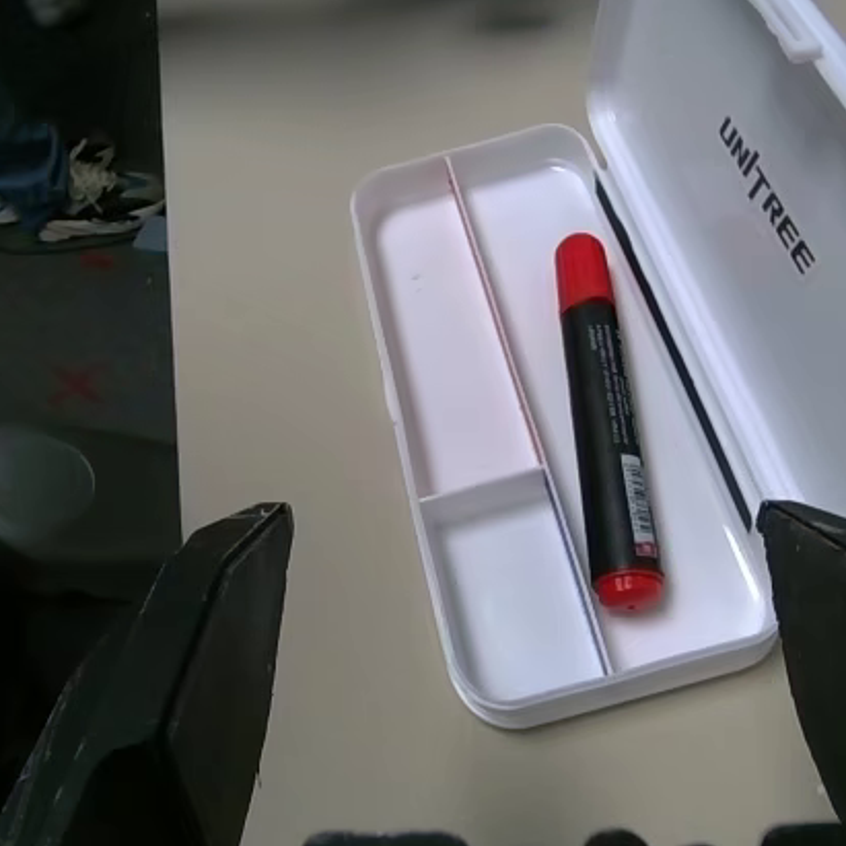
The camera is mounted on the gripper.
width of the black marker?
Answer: 0.7in
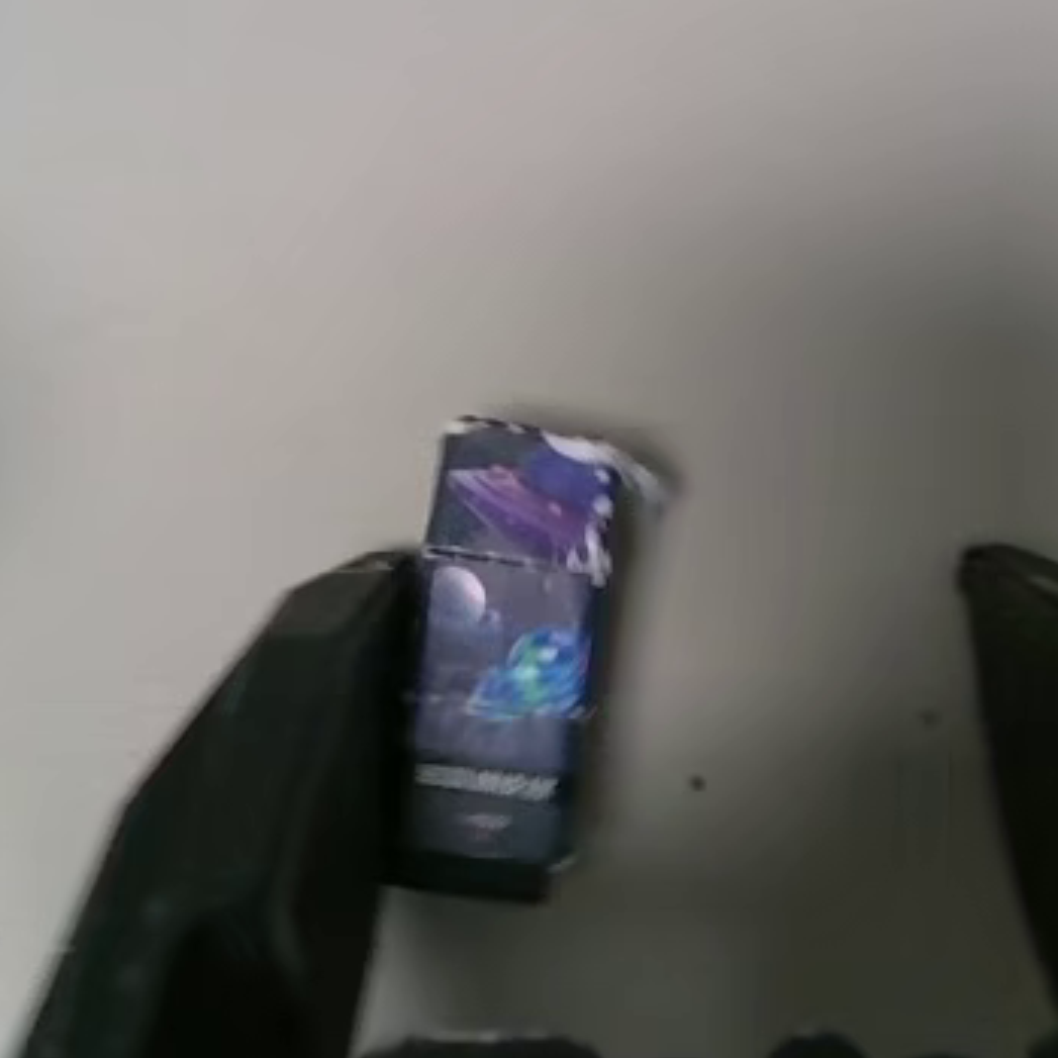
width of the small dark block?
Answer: 0.7in
